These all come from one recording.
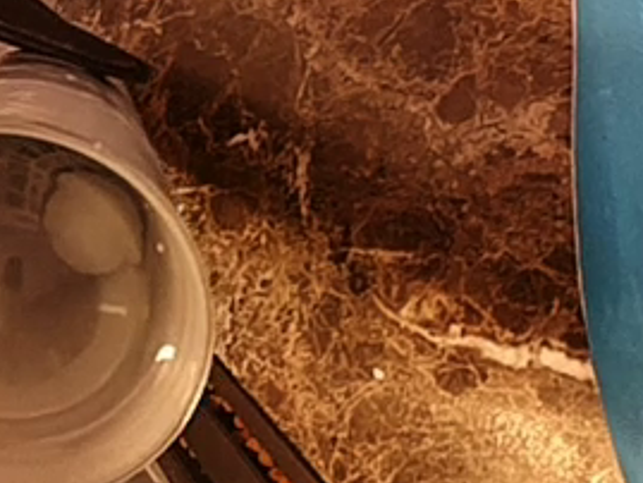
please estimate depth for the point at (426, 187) 10.1 in
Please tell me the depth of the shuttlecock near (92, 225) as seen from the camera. 5.3 in
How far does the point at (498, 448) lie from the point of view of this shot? 8.4 in
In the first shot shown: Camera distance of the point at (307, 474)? 10.7 in
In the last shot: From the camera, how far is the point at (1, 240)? 5.3 in
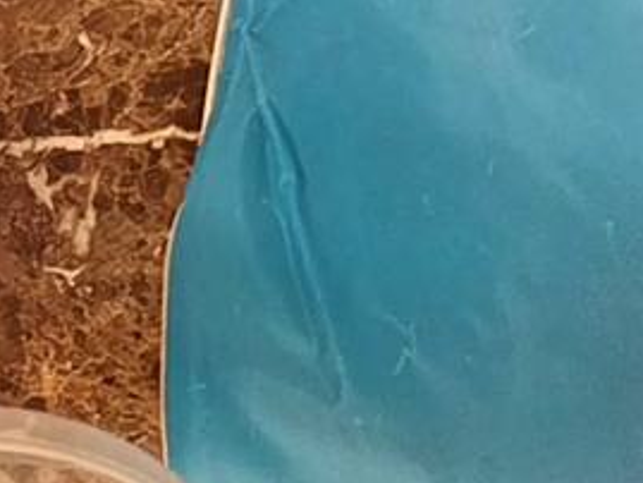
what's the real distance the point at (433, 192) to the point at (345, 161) 1.0 in
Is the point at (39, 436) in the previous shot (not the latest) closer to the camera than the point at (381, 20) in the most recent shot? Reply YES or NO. YES
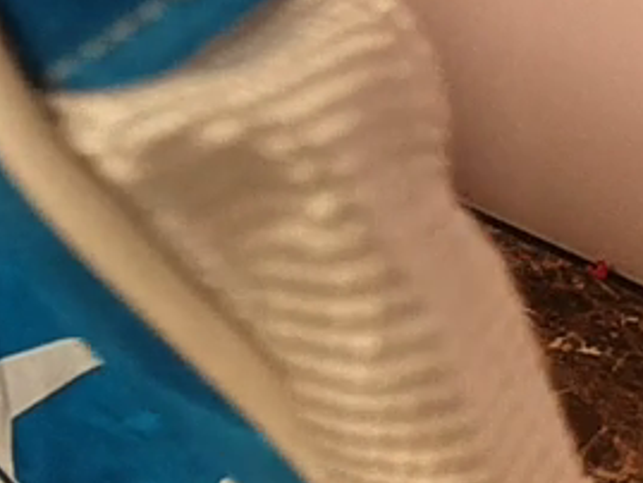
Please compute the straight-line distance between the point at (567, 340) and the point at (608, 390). 2.5 in
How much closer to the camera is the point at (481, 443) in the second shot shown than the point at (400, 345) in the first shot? 2.5 in
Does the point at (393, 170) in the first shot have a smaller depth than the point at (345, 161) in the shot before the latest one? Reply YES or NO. NO
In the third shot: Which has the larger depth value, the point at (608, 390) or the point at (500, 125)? The point at (500, 125)
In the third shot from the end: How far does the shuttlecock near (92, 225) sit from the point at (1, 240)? 0.7 in
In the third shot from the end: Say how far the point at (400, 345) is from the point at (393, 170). 2.3 in
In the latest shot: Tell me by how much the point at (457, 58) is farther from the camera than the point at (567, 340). 4.9 in
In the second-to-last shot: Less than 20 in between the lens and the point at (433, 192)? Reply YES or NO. YES
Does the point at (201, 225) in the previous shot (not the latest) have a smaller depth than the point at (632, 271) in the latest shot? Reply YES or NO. YES
